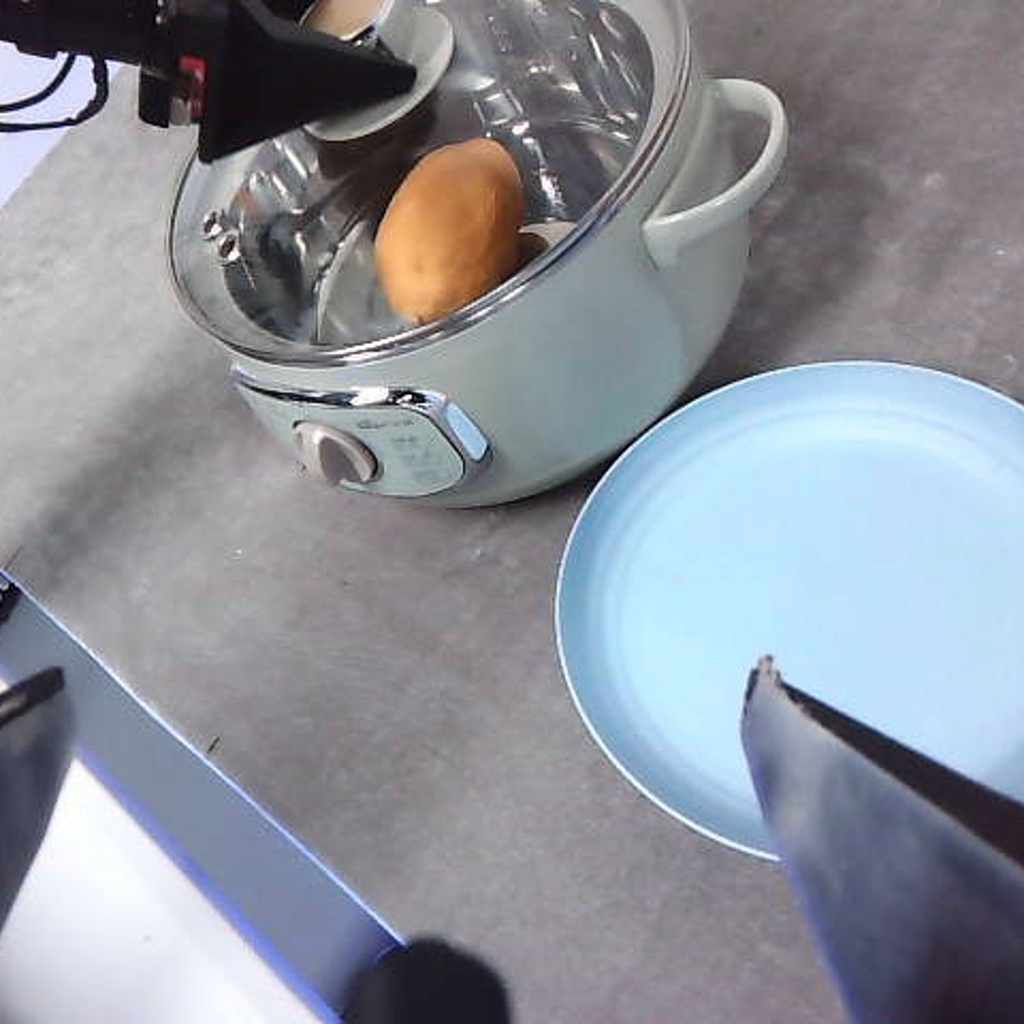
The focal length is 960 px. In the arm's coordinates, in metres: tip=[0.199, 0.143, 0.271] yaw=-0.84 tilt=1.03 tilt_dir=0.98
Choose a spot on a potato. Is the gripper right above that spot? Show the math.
Potato: pixel (451, 229)
Going straight down, the gripper lands at: (695, 989)
Offset right in the picture ≈ -0.041 m
Offset up in the picture ≈ 0.288 m
Picture right, in the arm's axes = (cos(yaw), sin(yaw)) = (cos(-0.84), sin(-0.84)) = (0.667, -0.745)
Picture up, in the arm's axes = (-sin(yaw), cos(yaw)) = (0.745, 0.667)
Move = offset right · picture right + offset up · picture up = -0.041 · (0.667, -0.745) + 0.288 · (0.745, 0.667) = (0.187, 0.223) m
Target = tip + move = (0.199, 0.143) + (0.187, 0.223) = (0.386, 0.366) m
Distance to move = √(0.187² + 0.223²) = 0.291 m
Lined up (within 0.02 m)? 0.291 ≥ 0.02, so no
